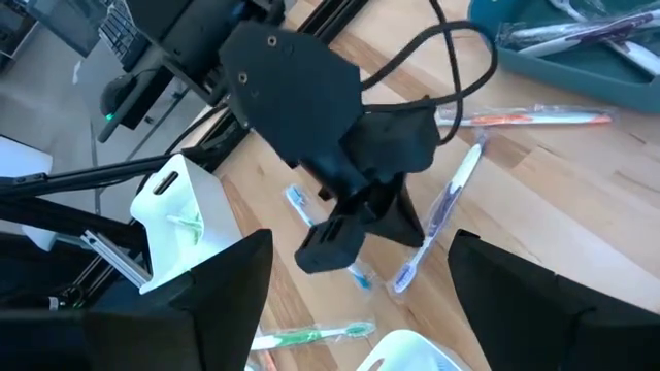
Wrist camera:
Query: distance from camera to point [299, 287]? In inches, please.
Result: 16.3 inches.
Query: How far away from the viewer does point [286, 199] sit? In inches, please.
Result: 19.1 inches.
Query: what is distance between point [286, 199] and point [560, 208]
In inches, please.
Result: 12.9 inches.
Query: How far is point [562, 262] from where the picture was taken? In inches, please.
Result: 11.0 inches.
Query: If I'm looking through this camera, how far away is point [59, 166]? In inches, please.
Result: 138.3 inches.
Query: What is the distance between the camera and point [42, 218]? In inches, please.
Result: 19.8 inches.
